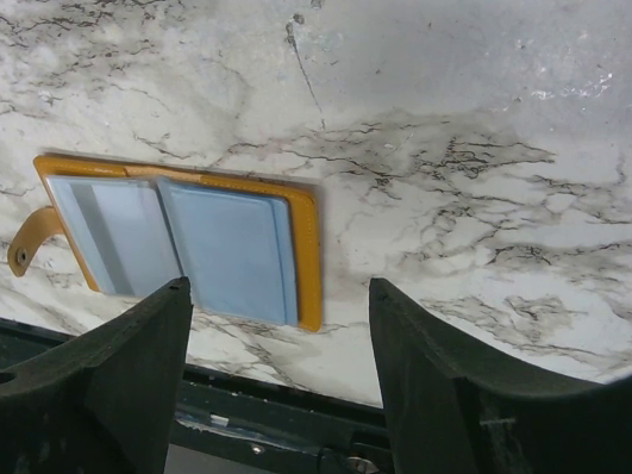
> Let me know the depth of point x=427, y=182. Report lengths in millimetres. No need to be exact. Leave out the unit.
203
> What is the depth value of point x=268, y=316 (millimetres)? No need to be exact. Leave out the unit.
276
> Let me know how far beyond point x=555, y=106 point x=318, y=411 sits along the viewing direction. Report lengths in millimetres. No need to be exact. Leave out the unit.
181
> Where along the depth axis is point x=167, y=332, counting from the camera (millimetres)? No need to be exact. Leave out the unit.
118
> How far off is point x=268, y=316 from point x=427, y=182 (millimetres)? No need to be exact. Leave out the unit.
127
